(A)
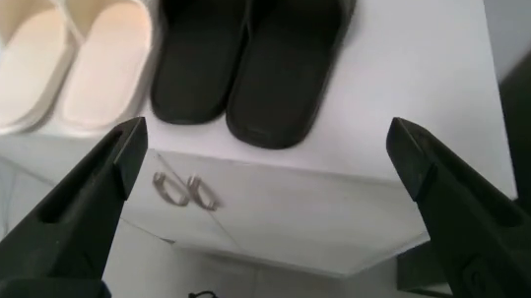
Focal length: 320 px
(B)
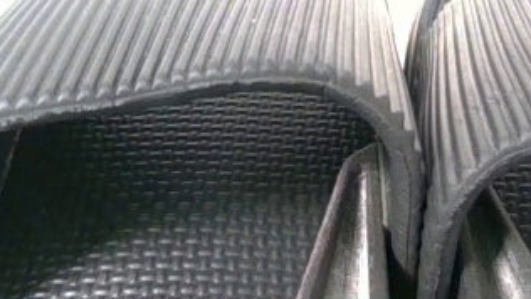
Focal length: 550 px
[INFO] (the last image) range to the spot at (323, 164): 12.4 centimetres
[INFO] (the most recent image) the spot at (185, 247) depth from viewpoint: 12.0 centimetres
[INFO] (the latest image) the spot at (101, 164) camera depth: 13.1 centimetres
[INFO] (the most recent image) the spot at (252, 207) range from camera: 12.4 centimetres
